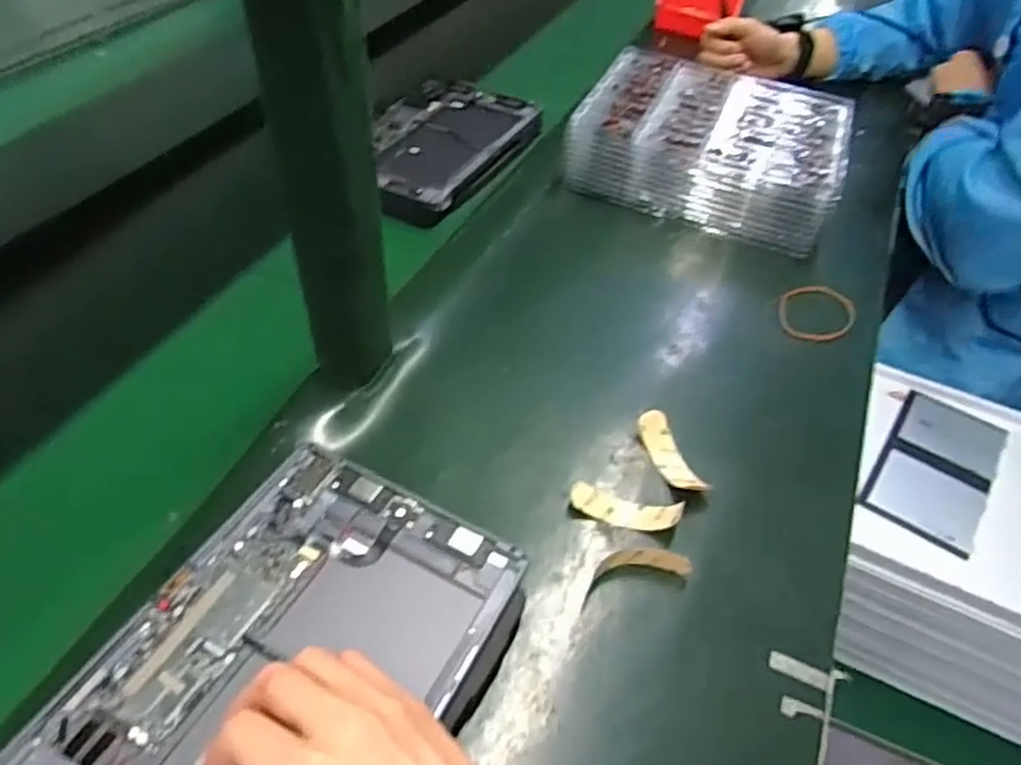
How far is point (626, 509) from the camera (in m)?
0.468
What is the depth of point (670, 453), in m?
0.500
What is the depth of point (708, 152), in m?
0.724
